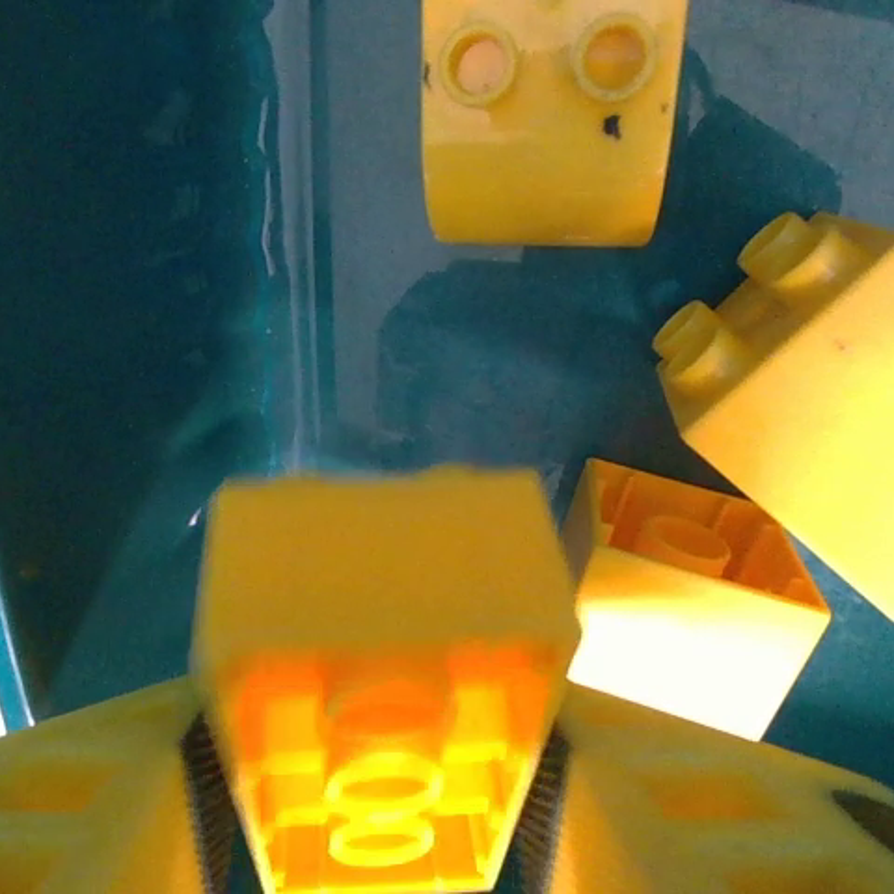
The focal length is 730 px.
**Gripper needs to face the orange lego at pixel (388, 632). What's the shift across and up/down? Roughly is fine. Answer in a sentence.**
Move 0.00 m right and 0.03 m up.

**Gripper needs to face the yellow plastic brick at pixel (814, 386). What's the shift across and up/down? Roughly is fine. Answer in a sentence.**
Move 0.05 m right and 0.04 m up.

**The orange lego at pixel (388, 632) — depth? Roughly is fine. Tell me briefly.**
About 0.06 m.

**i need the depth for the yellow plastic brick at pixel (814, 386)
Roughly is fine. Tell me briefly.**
Roughly 0.08 m from the viewpoint.

